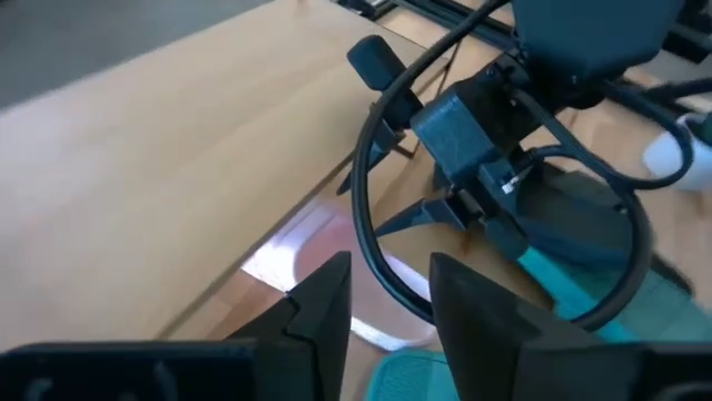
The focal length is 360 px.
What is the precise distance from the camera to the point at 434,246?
358 mm

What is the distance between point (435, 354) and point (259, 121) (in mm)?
232

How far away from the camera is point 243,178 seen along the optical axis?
0.813ft

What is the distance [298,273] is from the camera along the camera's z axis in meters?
0.319

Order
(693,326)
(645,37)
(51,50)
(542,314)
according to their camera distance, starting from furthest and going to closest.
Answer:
(51,50) → (693,326) → (645,37) → (542,314)

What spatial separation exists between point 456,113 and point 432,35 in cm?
43.3

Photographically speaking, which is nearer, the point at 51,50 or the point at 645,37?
the point at 645,37

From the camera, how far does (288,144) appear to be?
274 mm

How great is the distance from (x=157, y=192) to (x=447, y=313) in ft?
0.683

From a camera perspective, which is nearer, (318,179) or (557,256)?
(318,179)

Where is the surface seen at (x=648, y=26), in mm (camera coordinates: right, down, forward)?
(131, -81, 162)

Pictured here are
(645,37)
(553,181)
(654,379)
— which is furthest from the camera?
(553,181)

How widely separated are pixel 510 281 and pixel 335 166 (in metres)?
0.212

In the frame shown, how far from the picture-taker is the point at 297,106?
0.980ft

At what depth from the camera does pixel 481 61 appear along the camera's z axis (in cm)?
66.0

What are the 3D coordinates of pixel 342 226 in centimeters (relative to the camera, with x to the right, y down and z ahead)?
(-1.7, 2.2, 35.5)

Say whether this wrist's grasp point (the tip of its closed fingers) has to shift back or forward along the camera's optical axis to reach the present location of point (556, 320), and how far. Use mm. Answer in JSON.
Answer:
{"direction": "back", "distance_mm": 45}

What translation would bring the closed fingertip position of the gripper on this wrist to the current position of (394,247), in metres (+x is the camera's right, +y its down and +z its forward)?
(0.024, 0.023, 0.241)

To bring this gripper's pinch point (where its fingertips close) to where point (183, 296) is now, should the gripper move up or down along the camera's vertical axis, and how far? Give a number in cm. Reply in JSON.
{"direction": "down", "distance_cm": 3.2}

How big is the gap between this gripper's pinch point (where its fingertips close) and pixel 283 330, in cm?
5.4

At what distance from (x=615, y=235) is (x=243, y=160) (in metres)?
0.341

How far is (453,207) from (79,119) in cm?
26.5

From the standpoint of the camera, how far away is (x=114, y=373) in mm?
35

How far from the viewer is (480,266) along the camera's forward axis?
35.3 centimetres

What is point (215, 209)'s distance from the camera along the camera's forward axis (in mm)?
230

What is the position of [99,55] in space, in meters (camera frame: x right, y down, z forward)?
(-1.264, -0.724, 1.734)

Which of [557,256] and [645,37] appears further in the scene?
[557,256]
